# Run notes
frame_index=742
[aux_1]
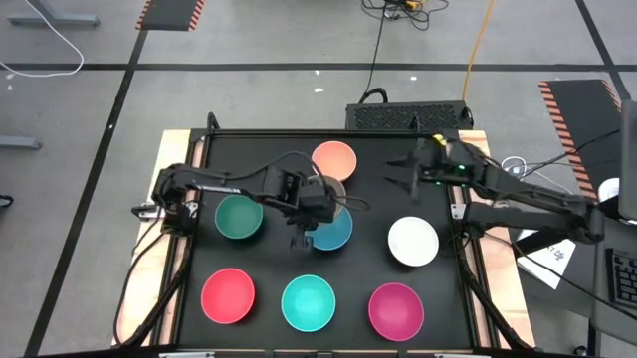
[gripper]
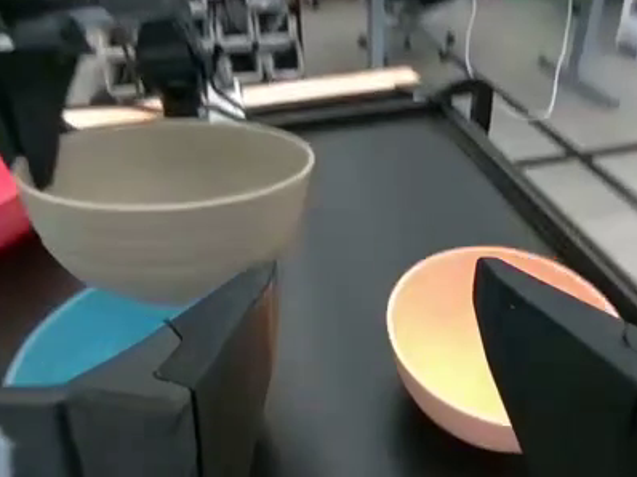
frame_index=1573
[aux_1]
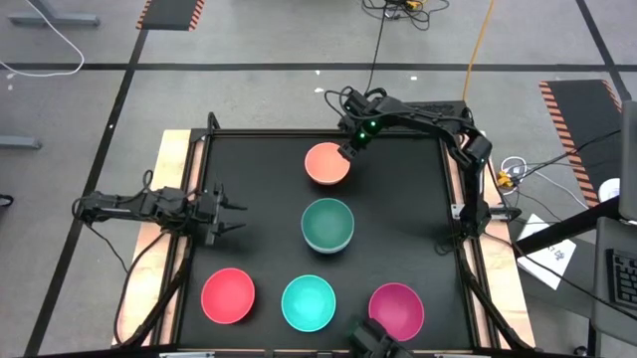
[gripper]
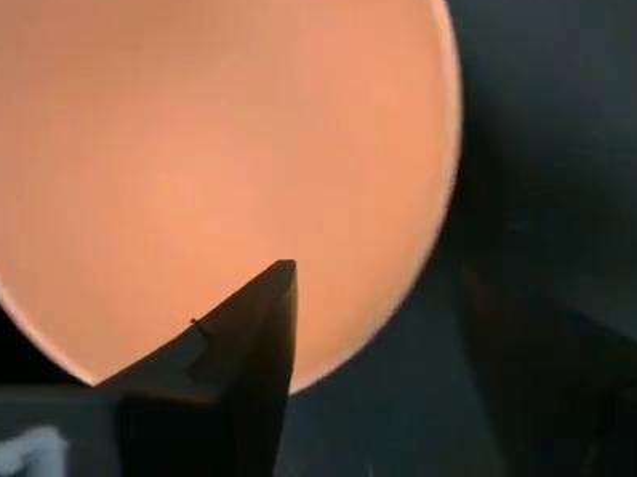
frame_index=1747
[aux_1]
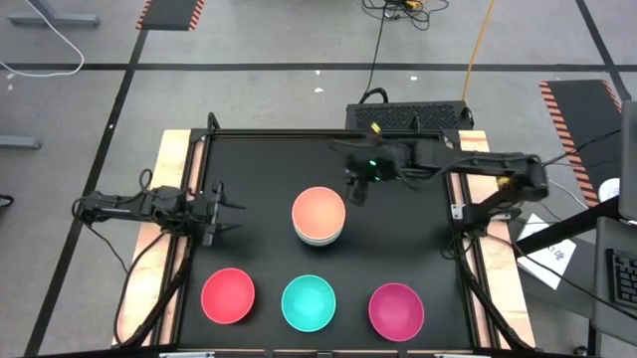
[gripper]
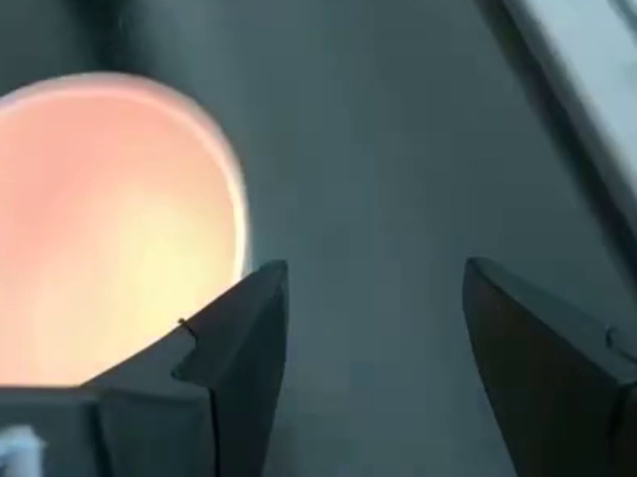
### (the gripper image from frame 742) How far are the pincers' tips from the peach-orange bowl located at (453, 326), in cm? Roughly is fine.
Around 32 centimeters.

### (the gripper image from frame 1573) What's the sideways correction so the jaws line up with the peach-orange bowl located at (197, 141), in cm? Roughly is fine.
Left by 6 centimeters.

